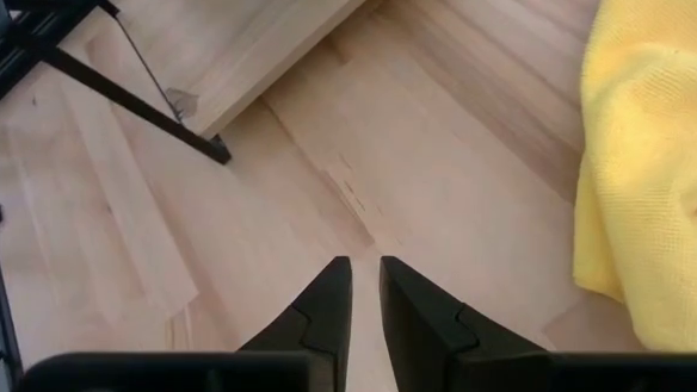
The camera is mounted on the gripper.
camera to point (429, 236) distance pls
264 mm.

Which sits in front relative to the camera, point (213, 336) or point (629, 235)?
Point (629, 235).

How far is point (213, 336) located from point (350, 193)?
153 mm.

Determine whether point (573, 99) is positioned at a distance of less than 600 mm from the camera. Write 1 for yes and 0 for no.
1

